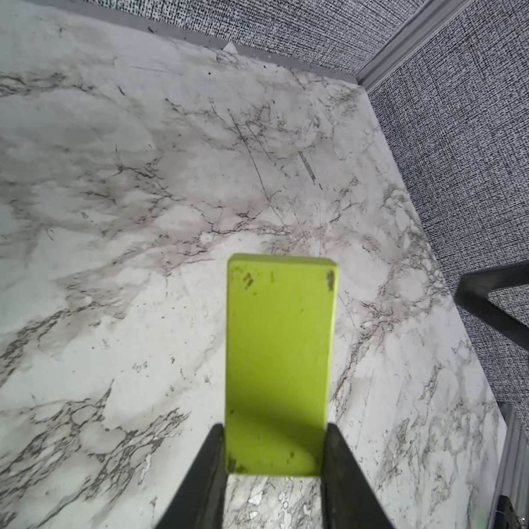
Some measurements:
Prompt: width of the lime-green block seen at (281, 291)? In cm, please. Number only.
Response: 2.9

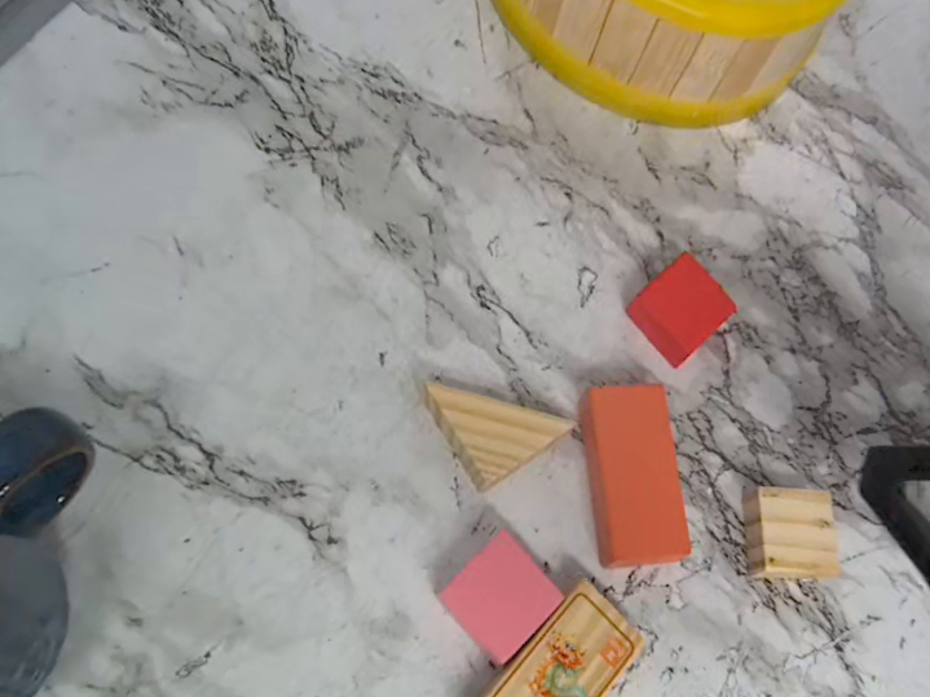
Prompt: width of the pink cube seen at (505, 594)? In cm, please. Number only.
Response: 3.0

